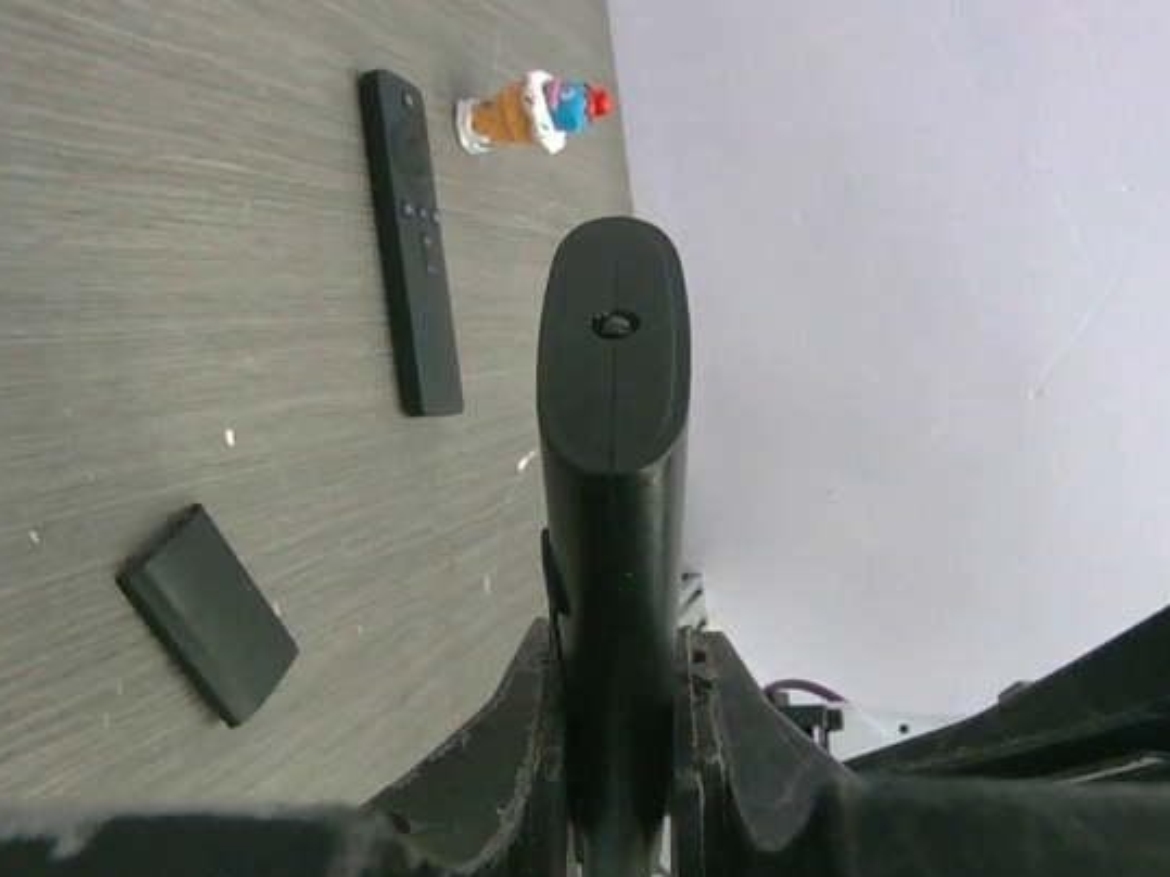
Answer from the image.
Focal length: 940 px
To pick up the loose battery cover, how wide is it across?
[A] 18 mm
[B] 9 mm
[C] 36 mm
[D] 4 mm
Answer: C
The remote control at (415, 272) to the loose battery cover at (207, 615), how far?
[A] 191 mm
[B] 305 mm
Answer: A
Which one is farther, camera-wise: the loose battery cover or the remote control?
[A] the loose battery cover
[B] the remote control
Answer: B
